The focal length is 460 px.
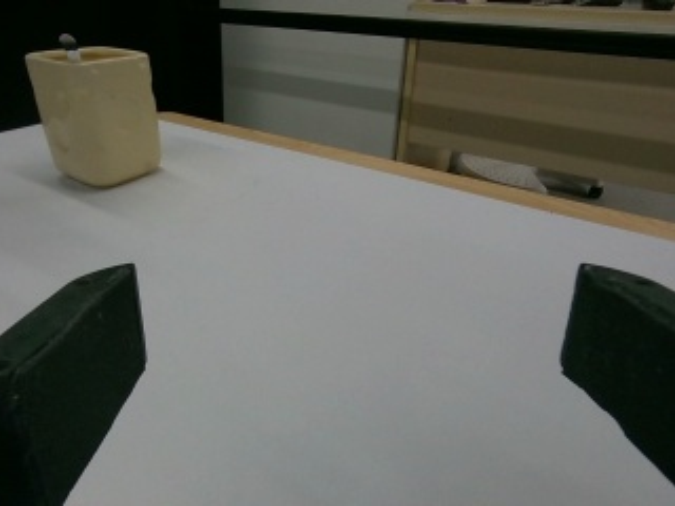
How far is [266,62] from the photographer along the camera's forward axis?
166.4 cm

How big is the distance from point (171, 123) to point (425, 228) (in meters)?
0.408

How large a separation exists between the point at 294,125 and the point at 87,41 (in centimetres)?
79.7

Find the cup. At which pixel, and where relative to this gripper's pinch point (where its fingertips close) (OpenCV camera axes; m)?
[95,114], offset (-0.205, -0.122, 0.258)

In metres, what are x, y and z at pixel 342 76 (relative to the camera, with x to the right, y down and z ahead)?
(0.016, -0.597, 1.554)

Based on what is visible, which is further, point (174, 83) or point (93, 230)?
point (174, 83)

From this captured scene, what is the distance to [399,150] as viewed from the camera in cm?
158.3

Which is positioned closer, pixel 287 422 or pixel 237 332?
pixel 287 422

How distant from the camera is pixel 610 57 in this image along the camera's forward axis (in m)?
1.196

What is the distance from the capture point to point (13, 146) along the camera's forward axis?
50.0cm

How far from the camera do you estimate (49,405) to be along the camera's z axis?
0.061 m

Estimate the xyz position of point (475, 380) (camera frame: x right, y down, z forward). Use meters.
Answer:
(0.067, 0.062, 0.226)

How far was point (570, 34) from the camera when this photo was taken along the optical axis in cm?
95.4

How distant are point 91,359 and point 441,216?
1.128ft

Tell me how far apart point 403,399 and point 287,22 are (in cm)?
126.4

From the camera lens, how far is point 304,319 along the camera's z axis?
0.261 m

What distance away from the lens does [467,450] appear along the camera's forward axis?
192 mm

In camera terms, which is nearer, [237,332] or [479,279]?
[237,332]
